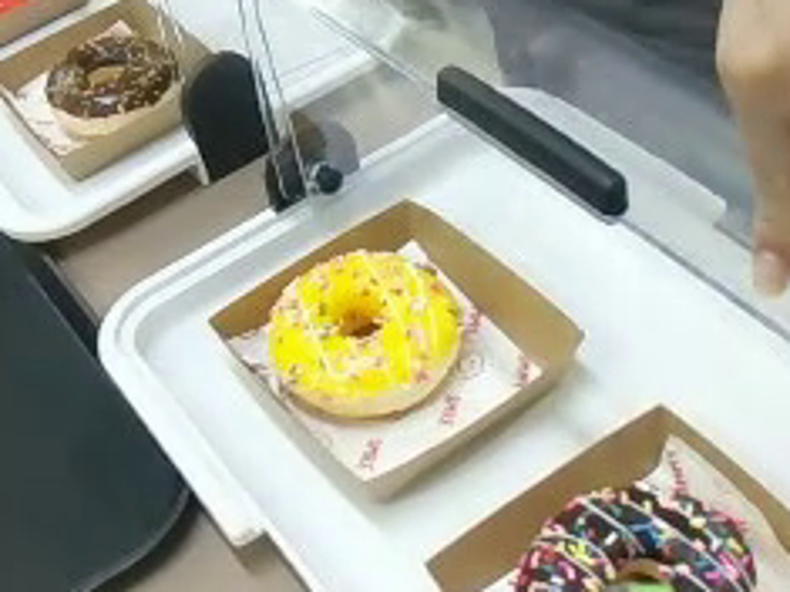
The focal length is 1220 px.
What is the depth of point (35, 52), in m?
0.88
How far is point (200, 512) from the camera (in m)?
0.56
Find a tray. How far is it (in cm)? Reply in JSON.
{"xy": [680, 348], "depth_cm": 55.6}
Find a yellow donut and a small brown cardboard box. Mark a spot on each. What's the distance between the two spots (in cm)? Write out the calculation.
Yellow donut: pixel (368, 331), depth ≈ 58.8 cm
Small brown cardboard box: pixel (405, 223), depth ≈ 63.7 cm
Offset across the image ≈ 5.9 cm
Depth offset = 63.7 − 58.8 = 4.9 cm
Total distance = √(offset across the image² + depth offset²) = √(5.9² + 4.9²) = 7.7 cm
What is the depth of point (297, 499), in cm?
54.6
